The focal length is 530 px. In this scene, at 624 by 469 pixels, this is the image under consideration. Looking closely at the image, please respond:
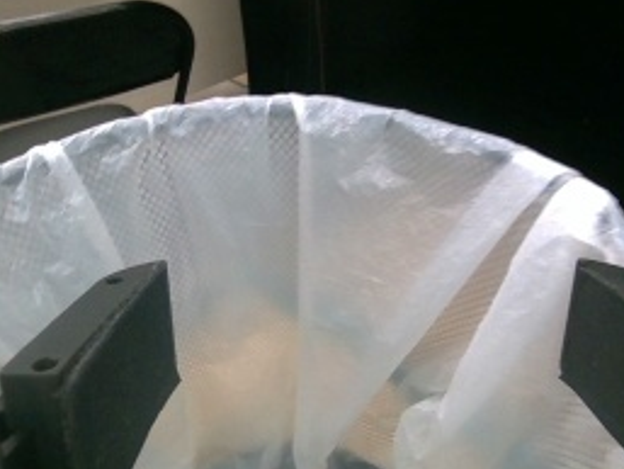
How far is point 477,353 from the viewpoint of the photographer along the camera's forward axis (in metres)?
0.20

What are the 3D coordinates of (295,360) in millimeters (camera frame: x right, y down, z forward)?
(-9, 68, 281)

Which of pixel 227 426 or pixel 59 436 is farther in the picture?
pixel 227 426

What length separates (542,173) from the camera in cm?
18.8

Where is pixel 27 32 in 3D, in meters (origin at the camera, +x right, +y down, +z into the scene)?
(-0.392, -0.278, 0.737)

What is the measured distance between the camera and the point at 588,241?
16.7 centimetres

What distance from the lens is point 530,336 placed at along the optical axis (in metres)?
0.18

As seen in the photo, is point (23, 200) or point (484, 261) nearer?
point (23, 200)

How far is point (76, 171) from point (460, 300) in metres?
0.16

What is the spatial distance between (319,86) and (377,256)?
1.33m

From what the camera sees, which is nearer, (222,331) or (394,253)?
(394,253)

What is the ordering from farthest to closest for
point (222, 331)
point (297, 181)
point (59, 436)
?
point (222, 331) > point (297, 181) > point (59, 436)

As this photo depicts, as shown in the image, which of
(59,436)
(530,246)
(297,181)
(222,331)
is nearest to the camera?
(59,436)

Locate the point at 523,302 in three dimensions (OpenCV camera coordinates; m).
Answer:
(0.075, 0.024, 0.185)

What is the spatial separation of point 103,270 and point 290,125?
0.321 ft

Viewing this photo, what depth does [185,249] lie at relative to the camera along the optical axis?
24.0cm

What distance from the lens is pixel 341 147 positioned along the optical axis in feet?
0.73

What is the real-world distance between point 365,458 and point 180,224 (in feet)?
0.61

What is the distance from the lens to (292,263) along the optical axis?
0.25 metres

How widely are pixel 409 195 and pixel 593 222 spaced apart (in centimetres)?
7.3

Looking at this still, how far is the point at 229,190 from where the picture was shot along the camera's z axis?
235 millimetres

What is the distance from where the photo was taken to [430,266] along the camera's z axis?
8.77 inches

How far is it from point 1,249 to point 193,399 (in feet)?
0.47
